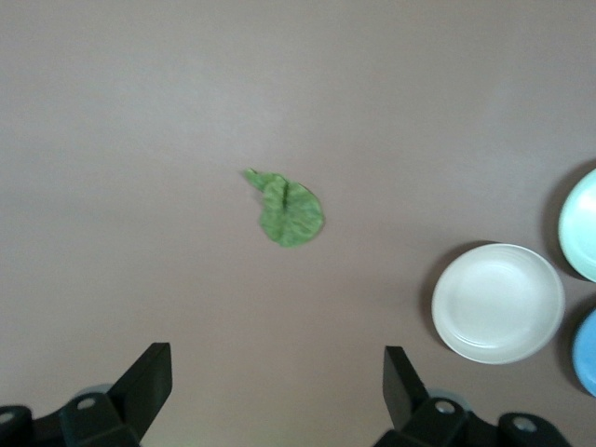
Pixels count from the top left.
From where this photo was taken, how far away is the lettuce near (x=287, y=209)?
57.9cm
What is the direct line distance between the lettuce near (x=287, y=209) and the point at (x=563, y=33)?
47.8cm
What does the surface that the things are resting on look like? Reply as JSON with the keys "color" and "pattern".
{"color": "greyish beige", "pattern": "plain"}
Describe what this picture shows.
A green leaf lies on a plain surface, with white, pale turquoise and blue dishes to the right and two black gripper fingers at the bottom edge.
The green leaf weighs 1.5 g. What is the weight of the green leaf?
The green leaf weighs 1.5 g.
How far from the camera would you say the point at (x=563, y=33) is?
52.0cm
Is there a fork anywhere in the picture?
No, there is no fork in the picture.
